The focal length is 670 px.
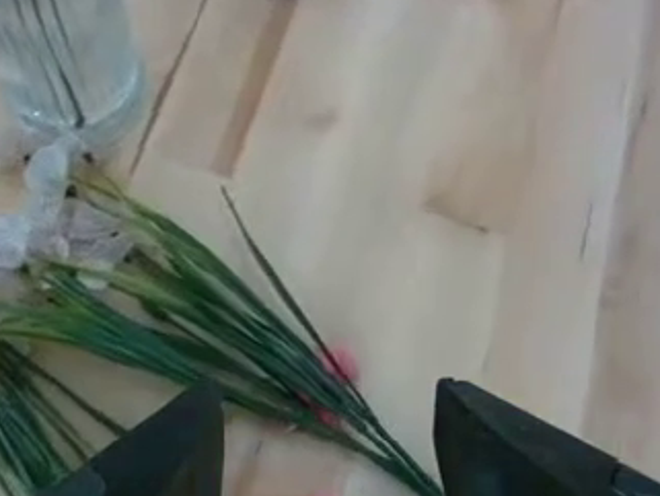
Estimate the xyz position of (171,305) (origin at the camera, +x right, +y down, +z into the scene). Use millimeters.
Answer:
(-65, 24, 268)

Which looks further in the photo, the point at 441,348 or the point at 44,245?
the point at 441,348

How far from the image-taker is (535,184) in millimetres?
332

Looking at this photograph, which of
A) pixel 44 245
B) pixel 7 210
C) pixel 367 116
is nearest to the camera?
pixel 44 245

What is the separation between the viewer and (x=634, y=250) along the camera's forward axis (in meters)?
0.33

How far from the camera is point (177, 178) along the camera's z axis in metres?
0.31

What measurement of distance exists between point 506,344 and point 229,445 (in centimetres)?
12.9

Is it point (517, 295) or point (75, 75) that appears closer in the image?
point (75, 75)

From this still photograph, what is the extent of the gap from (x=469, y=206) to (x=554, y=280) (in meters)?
0.05

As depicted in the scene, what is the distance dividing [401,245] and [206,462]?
23.2 centimetres

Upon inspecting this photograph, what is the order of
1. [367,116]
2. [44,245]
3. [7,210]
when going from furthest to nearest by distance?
1. [367,116]
2. [7,210]
3. [44,245]

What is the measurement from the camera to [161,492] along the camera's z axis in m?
0.07

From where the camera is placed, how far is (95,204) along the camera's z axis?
0.28 metres

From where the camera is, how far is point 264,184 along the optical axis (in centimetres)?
31.1

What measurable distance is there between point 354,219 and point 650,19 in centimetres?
20.6

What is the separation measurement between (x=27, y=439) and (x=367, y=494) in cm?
13.7

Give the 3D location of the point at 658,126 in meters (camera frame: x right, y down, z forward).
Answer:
(0.165, -0.061, 0.355)

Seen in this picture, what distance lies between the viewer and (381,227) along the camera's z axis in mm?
311

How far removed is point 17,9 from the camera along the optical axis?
0.23 meters

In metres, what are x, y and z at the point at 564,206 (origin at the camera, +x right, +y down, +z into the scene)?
(0.111, -0.019, 0.329)

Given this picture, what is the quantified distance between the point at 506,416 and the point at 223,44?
286mm

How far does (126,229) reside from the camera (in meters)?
0.27

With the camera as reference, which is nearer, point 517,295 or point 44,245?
point 44,245
